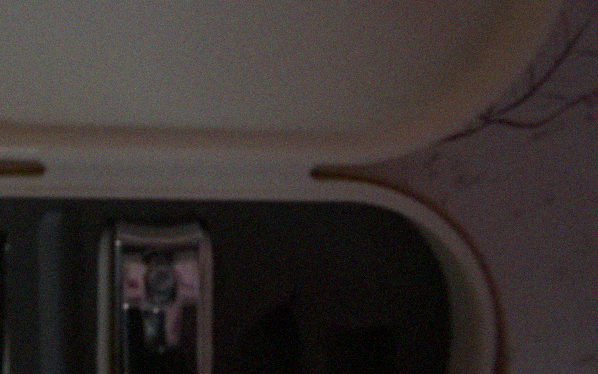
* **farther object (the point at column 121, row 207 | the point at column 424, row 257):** the point at column 424, row 257
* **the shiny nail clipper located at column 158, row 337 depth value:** 83 mm
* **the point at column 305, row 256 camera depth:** 99 mm
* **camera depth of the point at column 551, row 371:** 124 mm
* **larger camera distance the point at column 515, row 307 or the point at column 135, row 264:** the point at column 515, row 307
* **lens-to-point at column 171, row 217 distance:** 88 mm
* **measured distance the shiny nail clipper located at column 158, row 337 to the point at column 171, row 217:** 20 mm
